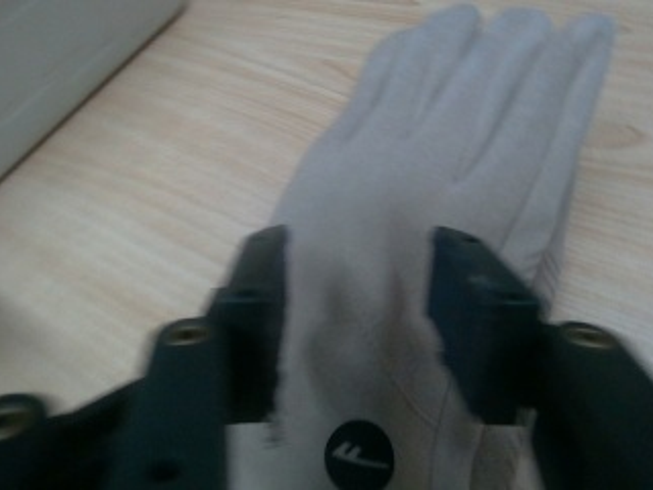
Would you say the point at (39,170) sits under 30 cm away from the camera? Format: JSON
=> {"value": true}
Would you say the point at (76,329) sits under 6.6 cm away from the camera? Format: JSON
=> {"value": false}
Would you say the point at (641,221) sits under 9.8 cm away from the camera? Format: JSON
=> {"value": false}
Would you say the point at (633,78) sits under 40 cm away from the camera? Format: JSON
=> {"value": true}
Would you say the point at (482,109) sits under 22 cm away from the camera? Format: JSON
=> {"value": true}
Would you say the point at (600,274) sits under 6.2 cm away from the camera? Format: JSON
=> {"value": false}
